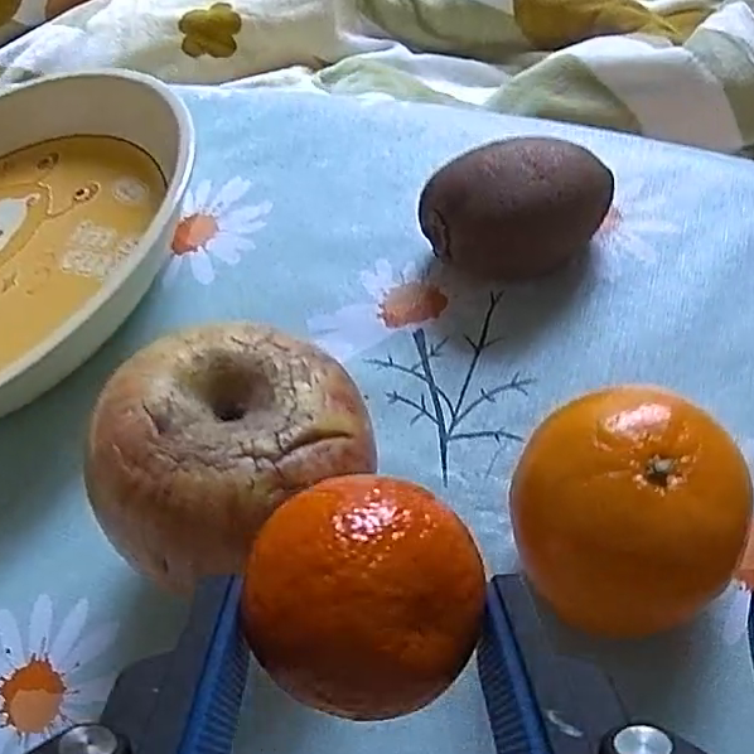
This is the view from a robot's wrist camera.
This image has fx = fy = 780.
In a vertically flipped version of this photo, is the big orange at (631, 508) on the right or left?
right
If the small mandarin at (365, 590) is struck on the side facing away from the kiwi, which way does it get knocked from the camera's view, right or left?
right
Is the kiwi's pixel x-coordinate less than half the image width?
no
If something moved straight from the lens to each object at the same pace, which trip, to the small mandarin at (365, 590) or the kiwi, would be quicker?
the small mandarin
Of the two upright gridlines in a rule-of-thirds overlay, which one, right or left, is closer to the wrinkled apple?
left
